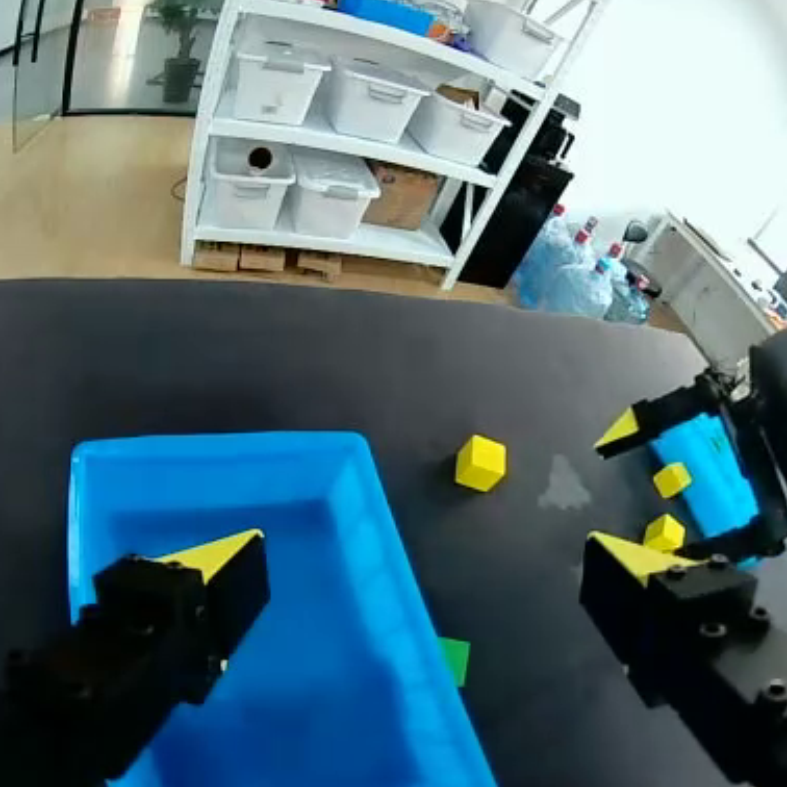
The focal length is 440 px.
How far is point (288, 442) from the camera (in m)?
0.235
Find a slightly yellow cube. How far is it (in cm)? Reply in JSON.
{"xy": [665, 536], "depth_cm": 35.9}
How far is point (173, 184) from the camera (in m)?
1.670
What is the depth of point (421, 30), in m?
1.046
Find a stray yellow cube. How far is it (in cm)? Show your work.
Location: (479, 465)
Edge pixels: (480, 436), (480, 490)
Apparent size = 490 - 436 = 54 px
Physical size ≈ 4.4 cm
Depth = focal length × physical size / apparent size = 440 × 4.4 / 54 = 35.9 cm
